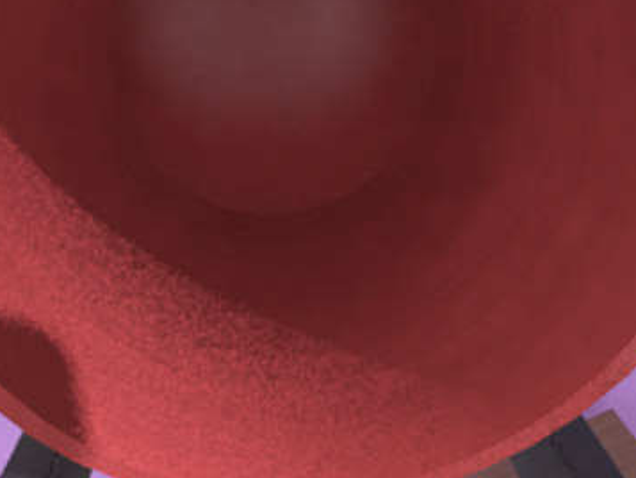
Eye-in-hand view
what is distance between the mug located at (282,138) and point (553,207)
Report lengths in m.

roughly 0.064 m

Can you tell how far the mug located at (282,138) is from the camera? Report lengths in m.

roughly 0.118 m

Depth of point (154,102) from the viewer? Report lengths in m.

roughly 0.111 m

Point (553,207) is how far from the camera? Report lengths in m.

roughly 0.070 m

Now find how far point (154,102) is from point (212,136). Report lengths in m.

roughly 0.014 m

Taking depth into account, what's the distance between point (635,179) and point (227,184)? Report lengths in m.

roughly 0.084 m

